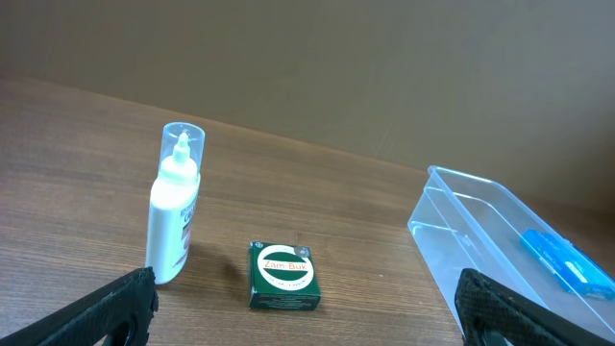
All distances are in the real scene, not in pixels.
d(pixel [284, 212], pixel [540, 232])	33 cm
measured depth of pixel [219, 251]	33 cm
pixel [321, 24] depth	53 cm
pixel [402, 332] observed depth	31 cm
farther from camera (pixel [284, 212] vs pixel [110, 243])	Pixel [284, 212]
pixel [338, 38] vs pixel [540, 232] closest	Pixel [540, 232]
